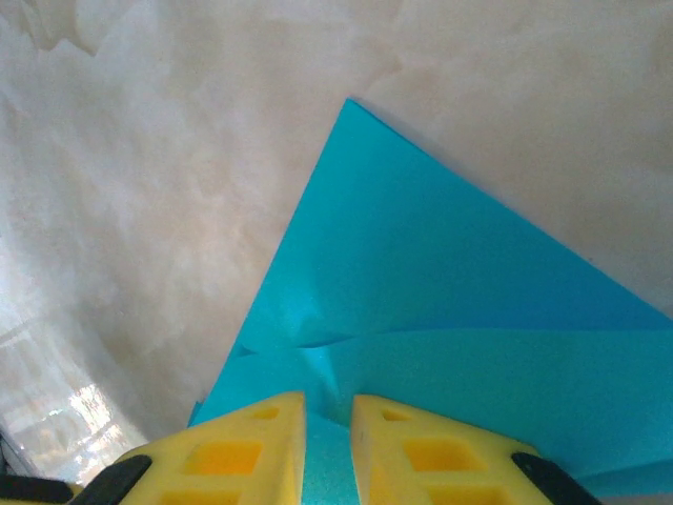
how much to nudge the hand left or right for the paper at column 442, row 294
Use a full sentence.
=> The left/right gap between the gripper fingers and the paper at column 442, row 294 measures 1.7 cm right.
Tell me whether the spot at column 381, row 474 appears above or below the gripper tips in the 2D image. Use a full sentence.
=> The spot at column 381, row 474 appears below the gripper tips in the 2D image.
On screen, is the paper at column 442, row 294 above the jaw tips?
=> Yes.
